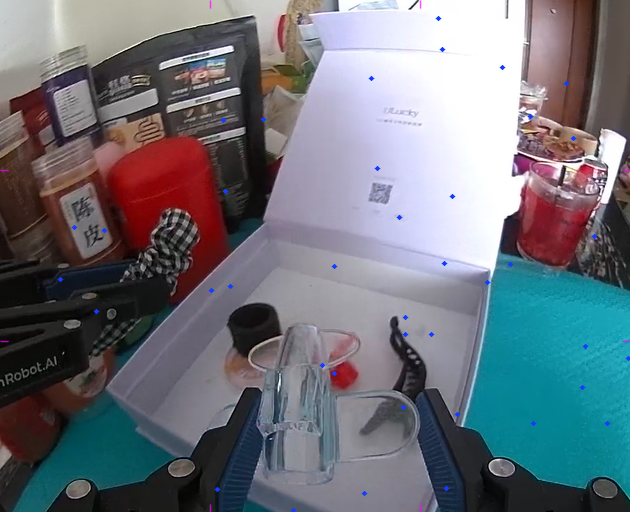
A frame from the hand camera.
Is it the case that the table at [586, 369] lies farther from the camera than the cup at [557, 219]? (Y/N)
N
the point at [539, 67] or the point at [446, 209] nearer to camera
the point at [446, 209]
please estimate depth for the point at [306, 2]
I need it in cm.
~58.5 cm
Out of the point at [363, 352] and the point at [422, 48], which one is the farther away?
the point at [422, 48]
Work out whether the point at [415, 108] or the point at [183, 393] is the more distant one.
the point at [415, 108]
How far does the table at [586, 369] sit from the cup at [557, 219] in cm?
~16.6 cm
